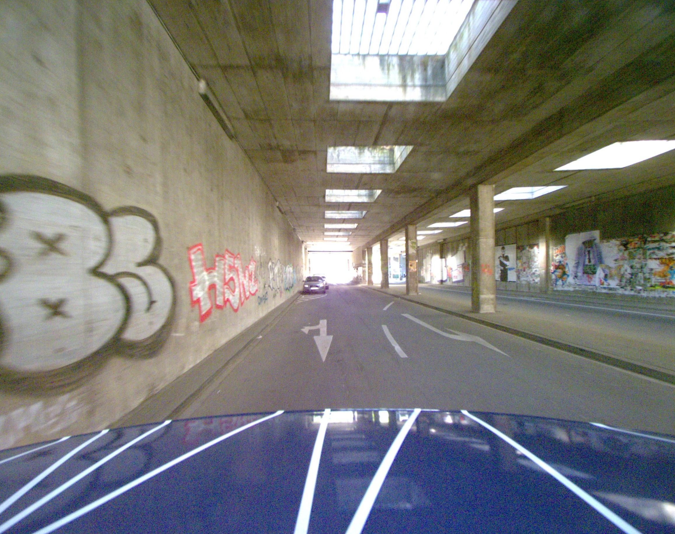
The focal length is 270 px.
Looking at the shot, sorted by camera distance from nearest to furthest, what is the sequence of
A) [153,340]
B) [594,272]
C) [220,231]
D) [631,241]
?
[153,340] < [220,231] < [631,241] < [594,272]

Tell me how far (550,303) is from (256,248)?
14129mm

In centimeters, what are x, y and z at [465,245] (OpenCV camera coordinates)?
(1200, -195, 2566)

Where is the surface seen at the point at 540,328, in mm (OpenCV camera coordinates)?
(5170, 1573, 6945)

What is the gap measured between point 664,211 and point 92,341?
57.3ft

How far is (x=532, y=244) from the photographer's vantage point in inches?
690

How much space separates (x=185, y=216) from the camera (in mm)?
4166

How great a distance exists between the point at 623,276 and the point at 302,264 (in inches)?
874

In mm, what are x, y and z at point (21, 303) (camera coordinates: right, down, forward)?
(-2272, 264, 1812)

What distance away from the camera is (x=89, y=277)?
237 cm

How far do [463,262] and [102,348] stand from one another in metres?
27.5

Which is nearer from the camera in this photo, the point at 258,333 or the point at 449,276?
the point at 258,333

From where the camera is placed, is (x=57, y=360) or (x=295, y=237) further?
(x=295, y=237)

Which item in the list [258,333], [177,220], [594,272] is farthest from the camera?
[594,272]

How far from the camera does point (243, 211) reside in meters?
7.36

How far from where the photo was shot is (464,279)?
2588 centimetres

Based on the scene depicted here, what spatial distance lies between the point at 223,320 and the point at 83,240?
141 inches

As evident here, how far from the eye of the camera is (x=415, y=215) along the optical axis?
14.5 meters

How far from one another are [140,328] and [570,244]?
62.7 ft

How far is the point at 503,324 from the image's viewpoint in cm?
751

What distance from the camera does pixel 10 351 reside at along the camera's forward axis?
68.5 inches

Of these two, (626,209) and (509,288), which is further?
(509,288)

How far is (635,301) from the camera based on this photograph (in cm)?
1185
